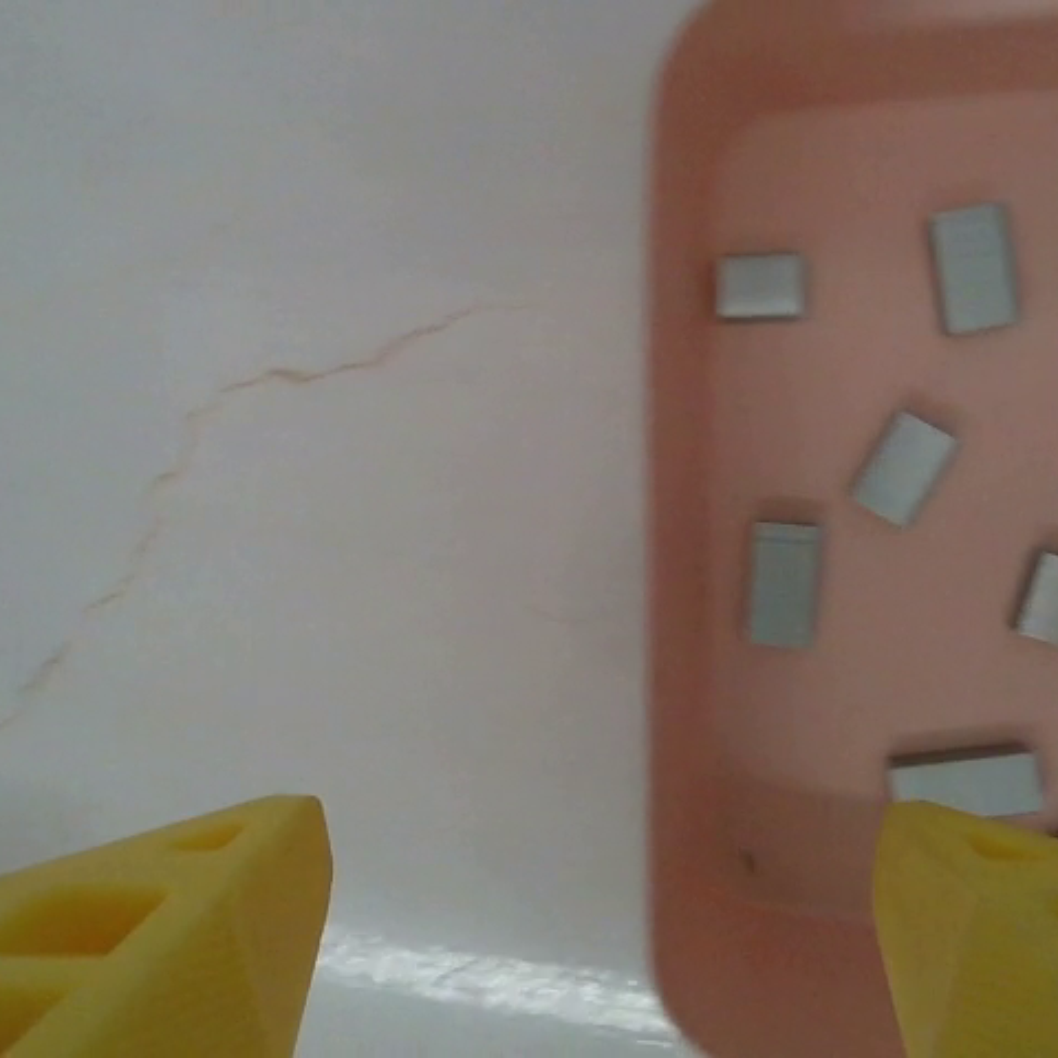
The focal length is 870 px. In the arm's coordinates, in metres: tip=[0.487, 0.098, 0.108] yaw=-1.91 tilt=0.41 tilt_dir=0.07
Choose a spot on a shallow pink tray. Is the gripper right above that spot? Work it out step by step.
Shallow pink tray: pixel (821, 122)
Where the gripper would land: (656, 691)
Error right in the picture ≈ 0.028 m
Error up in the picture ≈ 0.105 m
Picture right, in the arm's axes = (cos(yaw), sin(yaw)) = (cos(-1.91), sin(-1.91)) = (-0.333, -0.943)
Picture up, in the arm's axes = (-sin(yaw), cos(yaw)) = (0.943, -0.333)
Move = error right × picture right + error up × picture up = 0.028 × (-0.333, -0.943) + 0.105 × (0.943, -0.333) = (0.090, -0.061) m
New position = tip + move = (0.487, 0.098) + (0.090, -0.061) = (0.577, 0.037) m
Distance to move = √(0.090² + (-0.061)²) = 0.109 m
Lined up (within 0.02 m)? 0.109 ≥ 0.02, so no
